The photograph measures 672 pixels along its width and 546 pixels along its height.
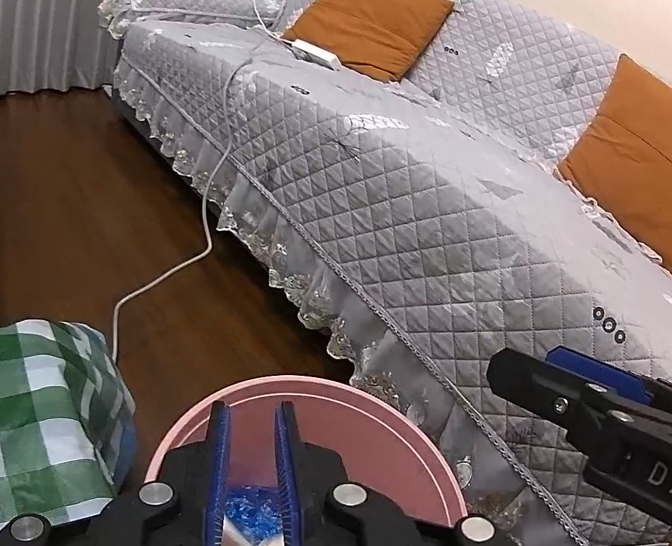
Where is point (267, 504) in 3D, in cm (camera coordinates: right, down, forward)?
(-6.7, 25.2, 40.3)

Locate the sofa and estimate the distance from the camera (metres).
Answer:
[424, 193], 0.535 metres

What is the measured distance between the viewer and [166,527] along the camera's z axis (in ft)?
0.20

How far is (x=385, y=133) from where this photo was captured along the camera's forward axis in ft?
1.93

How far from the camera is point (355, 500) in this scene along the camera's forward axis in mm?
72

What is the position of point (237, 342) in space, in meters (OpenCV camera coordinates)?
(-0.180, 0.128, 0.752)

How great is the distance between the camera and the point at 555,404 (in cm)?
12.1

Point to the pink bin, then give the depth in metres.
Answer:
[417,458], 0.342 metres

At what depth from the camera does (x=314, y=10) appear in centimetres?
129.1

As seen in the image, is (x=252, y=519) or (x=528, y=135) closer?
(x=252, y=519)

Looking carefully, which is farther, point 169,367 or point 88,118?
point 88,118

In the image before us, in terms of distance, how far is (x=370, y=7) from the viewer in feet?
3.92

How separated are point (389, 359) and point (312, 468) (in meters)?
0.55

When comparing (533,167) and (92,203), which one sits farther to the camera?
(92,203)

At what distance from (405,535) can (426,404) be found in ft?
1.79

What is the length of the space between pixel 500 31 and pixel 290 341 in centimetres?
107.5

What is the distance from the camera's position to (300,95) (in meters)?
0.67

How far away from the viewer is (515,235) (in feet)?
1.52

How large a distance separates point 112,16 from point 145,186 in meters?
0.79
